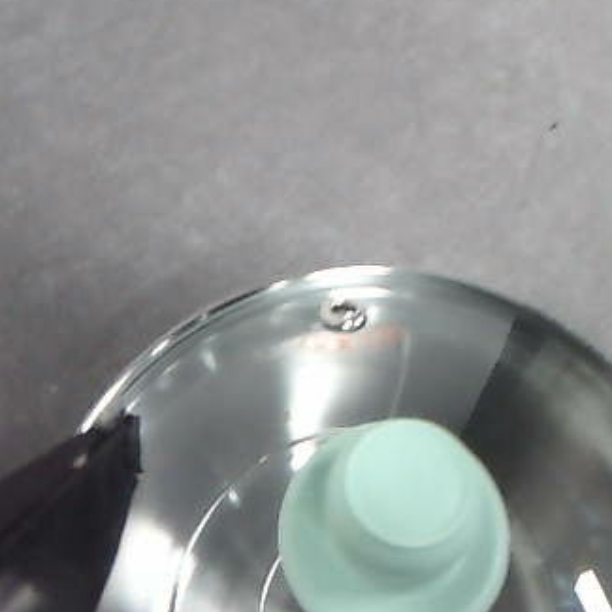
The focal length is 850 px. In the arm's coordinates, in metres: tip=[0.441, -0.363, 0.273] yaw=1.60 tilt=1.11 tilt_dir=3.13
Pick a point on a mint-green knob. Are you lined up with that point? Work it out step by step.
Mint-green knob: at (394, 535)
Spot straight below the gripper: (389, 592)
Gap right in the picture: about 0.001 m
Gap up in the picture: about 0.006 m
Picture right, in the arm's axes = (cos(yaw), sin(yaw)) = (cos(1.60), sin(1.60)) = (-0.029, 1.000)
Picture up, in the arm's axes = (-sin(yaw), cos(yaw)) = (-1.000, -0.029)
Move = gap right * picture right + gap up * picture up = 0.001 * (-0.029, 1.000) + 0.006 * (-1.000, -0.029) = (-0.006, 0.001) m
Goal = tip + move = (0.441, -0.363) + (-0.006, 0.001) = (0.435, -0.362) m
Distance to move = sqrt((-0.006)^2 + 0.001^2) = 0.006 m
Lined up (within 0.02 m)? 0.006 < 0.02, so yes
